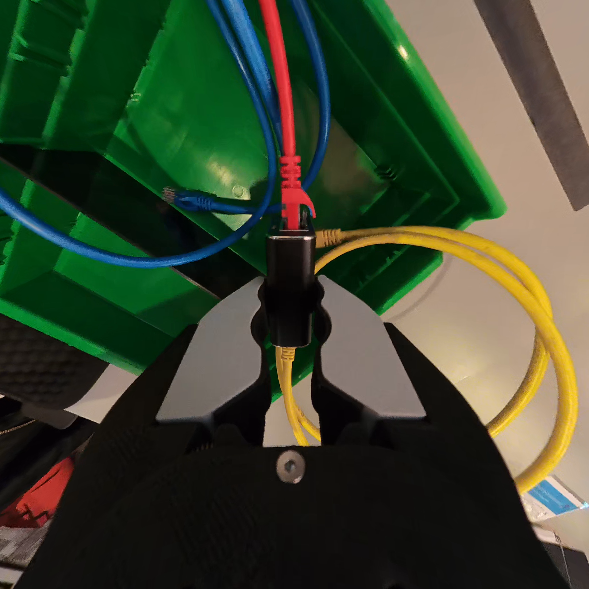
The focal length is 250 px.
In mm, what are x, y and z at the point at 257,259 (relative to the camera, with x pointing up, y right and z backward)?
(32, -34, -230)

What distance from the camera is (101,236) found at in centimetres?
21.9

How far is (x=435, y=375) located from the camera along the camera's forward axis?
0.075 meters

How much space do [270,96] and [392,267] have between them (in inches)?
4.25

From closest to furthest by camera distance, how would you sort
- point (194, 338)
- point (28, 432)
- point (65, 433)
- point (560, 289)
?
1. point (194, 338)
2. point (560, 289)
3. point (28, 432)
4. point (65, 433)

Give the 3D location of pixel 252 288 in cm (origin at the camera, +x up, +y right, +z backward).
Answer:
(0.3, -2.0, -11.6)

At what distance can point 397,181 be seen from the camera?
0.599 ft

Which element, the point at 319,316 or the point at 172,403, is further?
the point at 319,316

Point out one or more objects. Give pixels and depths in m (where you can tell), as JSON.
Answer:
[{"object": "yellow cord", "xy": [483, 263]}, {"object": "loose plug", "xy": [183, 201], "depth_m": 0.193}, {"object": "blue cord", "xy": [255, 95]}, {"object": "small black switch", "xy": [291, 293], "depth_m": 0.115}, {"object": "green bin", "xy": [414, 153], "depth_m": 0.134}, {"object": "red cord", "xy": [282, 95]}]

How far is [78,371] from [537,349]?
397 millimetres

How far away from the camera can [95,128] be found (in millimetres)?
165

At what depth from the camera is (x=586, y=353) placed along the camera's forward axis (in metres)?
0.310

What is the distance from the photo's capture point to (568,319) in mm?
279

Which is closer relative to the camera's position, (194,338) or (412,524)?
(412,524)

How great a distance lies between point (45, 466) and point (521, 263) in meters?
1.033

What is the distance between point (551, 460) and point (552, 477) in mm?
655

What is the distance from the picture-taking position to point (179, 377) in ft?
0.241

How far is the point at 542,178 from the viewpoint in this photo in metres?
0.204
